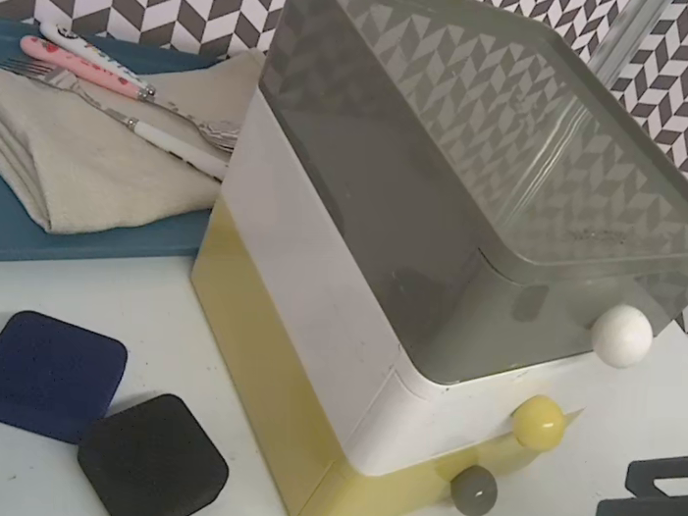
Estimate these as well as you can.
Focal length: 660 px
**does pixel x=636, y=22 sit further than 1 m away from the lens
Answer yes or no.**
no

**Of pixel x=185, y=4 and pixel x=351, y=63, which lies nearer to the camera?**
pixel x=351, y=63

**i need the depth for pixel x=1, y=231**
0.421 m

**What's the camera depth reading for pixel x=118, y=131?**
0.488 m

**Where along the depth axis is pixel x=330, y=73, counting from the camera?**
0.305 m

**Work out how far pixel x=666, y=70 is from the camera's viewpoint.**
0.755 m

